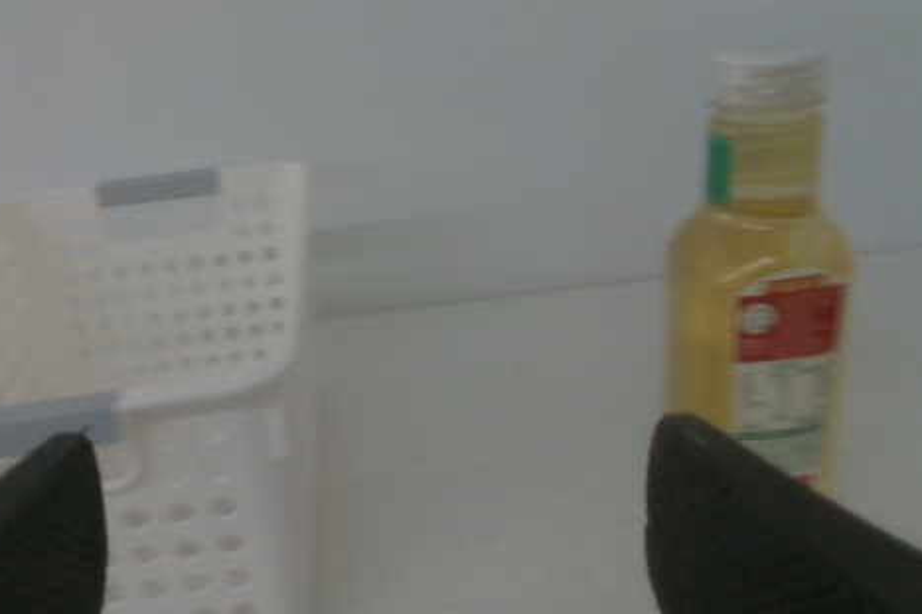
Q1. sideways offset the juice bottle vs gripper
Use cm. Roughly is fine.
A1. right 14 cm

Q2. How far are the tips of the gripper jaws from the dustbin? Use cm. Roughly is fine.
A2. approx. 44 cm

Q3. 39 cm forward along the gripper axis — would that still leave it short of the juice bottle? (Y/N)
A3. N

